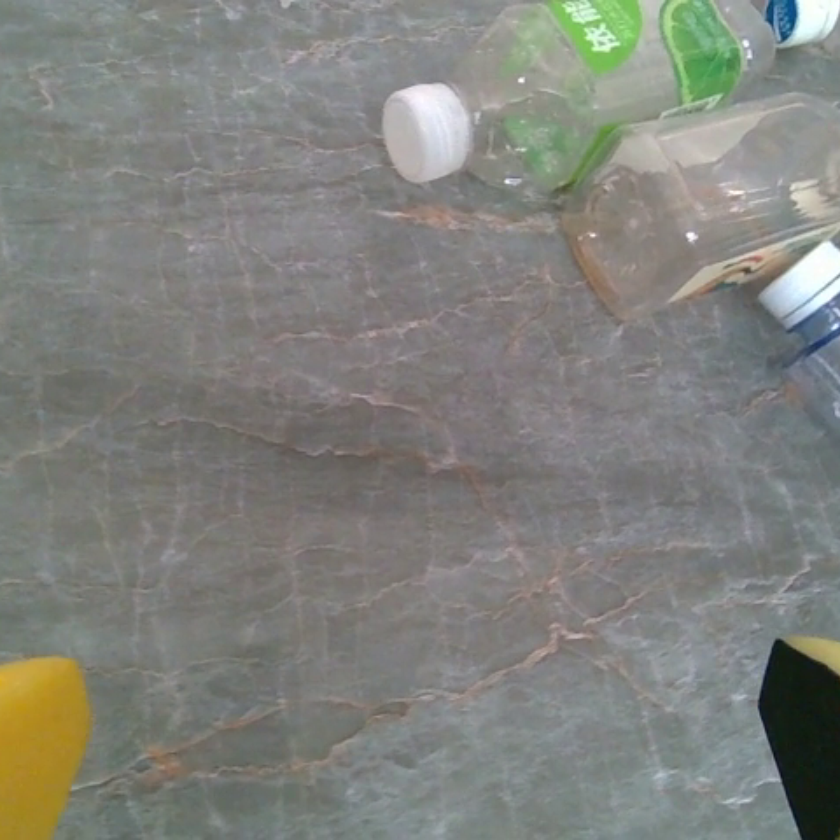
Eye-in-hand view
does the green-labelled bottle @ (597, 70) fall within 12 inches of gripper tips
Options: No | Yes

Yes

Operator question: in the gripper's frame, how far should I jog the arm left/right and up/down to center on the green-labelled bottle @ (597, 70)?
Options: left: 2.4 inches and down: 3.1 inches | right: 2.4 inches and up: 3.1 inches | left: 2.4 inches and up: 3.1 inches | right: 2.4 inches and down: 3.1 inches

right: 2.4 inches and up: 3.1 inches

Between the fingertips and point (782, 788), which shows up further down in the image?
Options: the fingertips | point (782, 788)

point (782, 788)

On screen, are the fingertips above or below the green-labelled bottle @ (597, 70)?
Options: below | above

below

